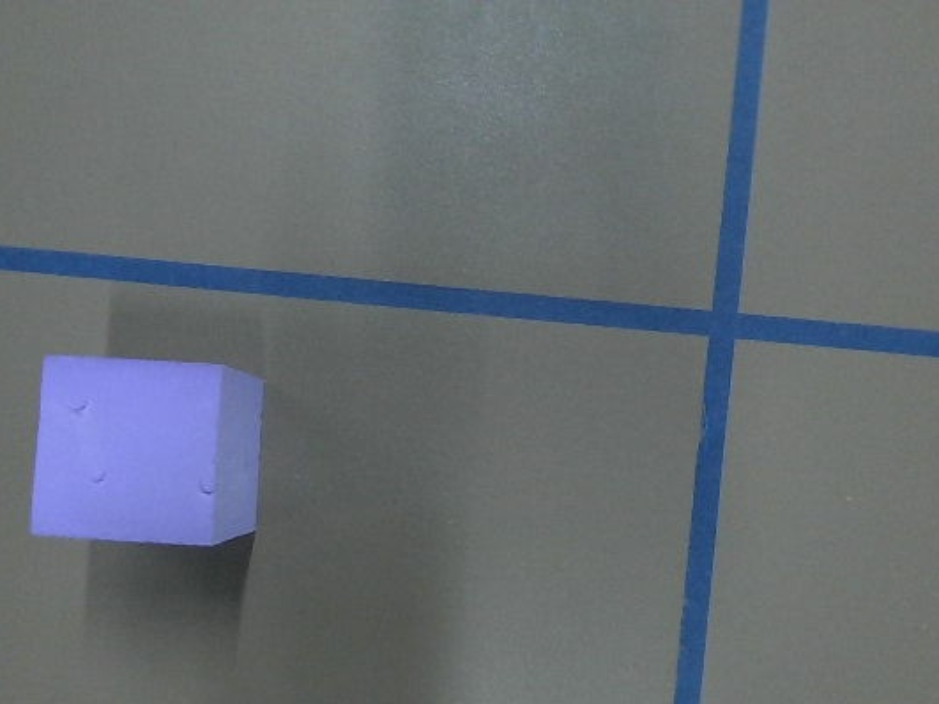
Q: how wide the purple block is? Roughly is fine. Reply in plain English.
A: Roughly 80 millimetres.
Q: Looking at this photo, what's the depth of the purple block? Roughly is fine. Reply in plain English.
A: It's roughly 270 millimetres from the lens.
